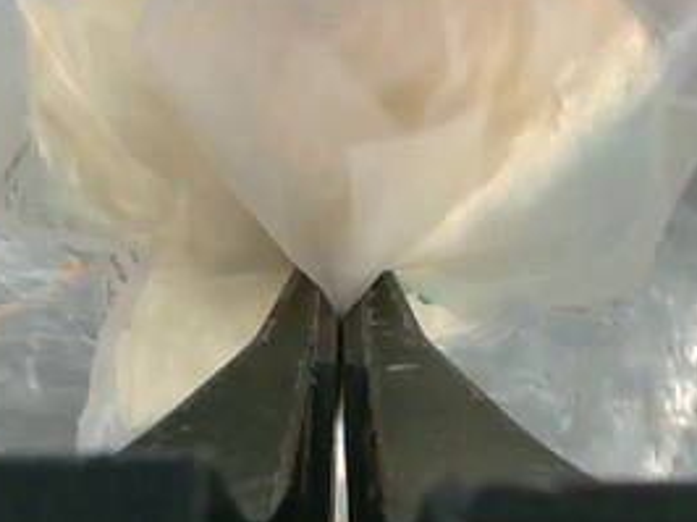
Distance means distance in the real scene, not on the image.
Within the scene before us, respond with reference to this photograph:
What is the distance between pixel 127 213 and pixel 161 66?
0.027 meters

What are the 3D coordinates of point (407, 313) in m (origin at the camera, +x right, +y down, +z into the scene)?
(0.006, 0.006, 0.114)

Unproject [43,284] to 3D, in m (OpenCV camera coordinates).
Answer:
(-0.097, 0.007, 0.330)

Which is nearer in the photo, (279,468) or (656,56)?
(279,468)

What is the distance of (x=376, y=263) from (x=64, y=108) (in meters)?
0.059

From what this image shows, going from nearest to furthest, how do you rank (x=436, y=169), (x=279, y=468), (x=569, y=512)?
1. (x=569, y=512)
2. (x=279, y=468)
3. (x=436, y=169)

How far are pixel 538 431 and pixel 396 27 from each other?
266 millimetres

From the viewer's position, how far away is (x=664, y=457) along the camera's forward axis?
39.3 cm

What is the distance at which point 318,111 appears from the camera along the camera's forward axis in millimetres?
138

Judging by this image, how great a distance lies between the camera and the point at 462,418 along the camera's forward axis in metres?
0.086

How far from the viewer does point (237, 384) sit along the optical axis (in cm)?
9.4

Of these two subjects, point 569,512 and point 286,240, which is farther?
point 286,240

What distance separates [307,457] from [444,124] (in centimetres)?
6.9

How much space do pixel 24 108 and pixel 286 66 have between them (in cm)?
5.2

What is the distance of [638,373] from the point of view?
0.381 meters

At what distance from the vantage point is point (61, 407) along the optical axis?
13.45 inches

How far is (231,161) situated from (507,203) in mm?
38

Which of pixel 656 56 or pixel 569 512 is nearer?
pixel 569 512

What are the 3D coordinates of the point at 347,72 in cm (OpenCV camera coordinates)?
(0.0, -2.6, 13.8)

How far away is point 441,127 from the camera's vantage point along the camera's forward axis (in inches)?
5.34

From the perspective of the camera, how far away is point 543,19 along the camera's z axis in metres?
0.135

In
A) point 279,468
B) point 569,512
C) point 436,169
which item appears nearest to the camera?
point 569,512

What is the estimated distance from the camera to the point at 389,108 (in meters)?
0.137
